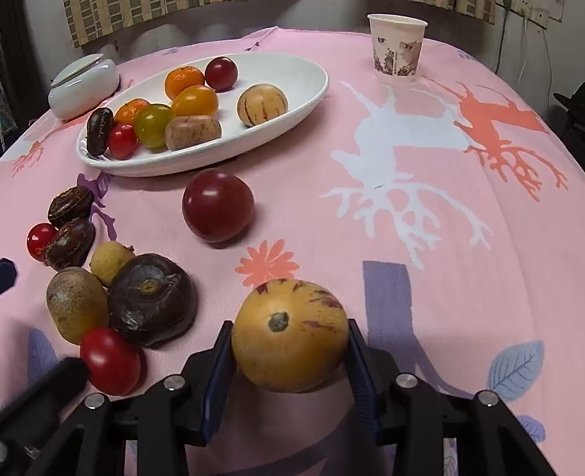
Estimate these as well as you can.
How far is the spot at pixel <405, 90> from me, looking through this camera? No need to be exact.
roughly 0.27 m

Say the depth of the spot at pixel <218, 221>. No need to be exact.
roughly 0.14 m

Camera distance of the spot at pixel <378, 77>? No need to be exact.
roughly 0.30 m

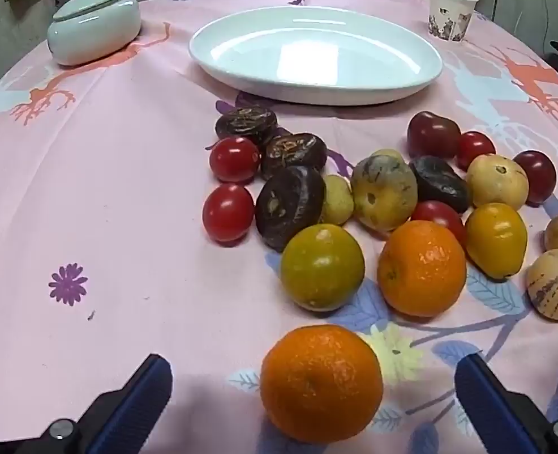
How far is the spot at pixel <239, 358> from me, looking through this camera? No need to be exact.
roughly 0.15 m

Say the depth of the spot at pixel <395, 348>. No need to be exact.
roughly 0.15 m

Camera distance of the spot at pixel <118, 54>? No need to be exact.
roughly 0.38 m

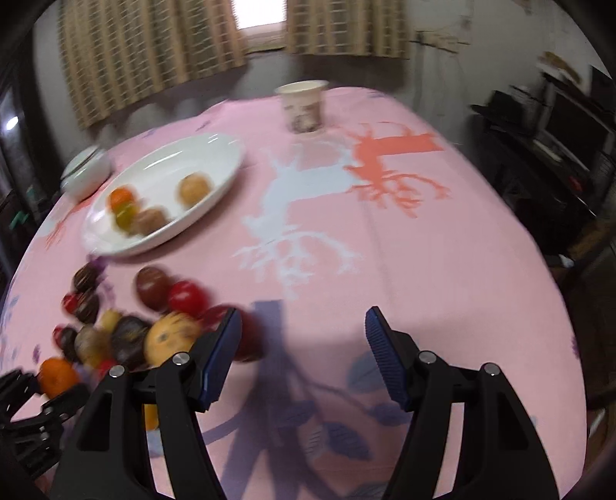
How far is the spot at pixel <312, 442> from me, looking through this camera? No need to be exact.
roughly 0.11 m

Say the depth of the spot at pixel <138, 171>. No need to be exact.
roughly 0.32 m

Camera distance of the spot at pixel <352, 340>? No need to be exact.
roughly 0.15 m

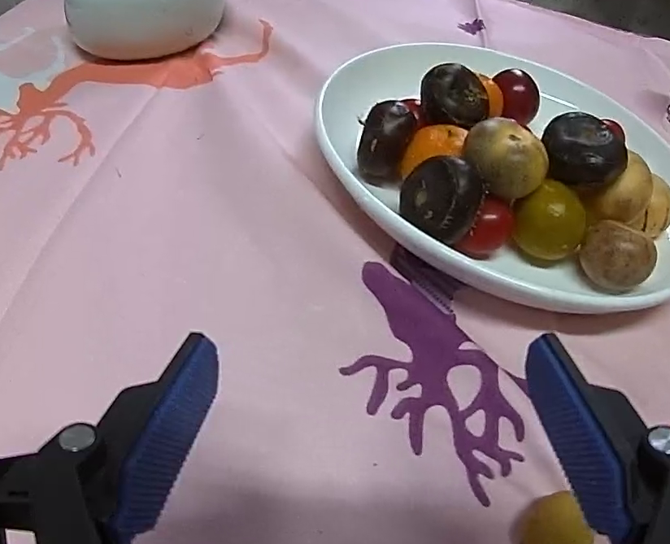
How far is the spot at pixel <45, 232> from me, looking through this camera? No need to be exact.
roughly 0.22 m

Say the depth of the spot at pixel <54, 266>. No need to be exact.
roughly 0.20 m

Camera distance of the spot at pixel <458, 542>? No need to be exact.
roughly 0.15 m

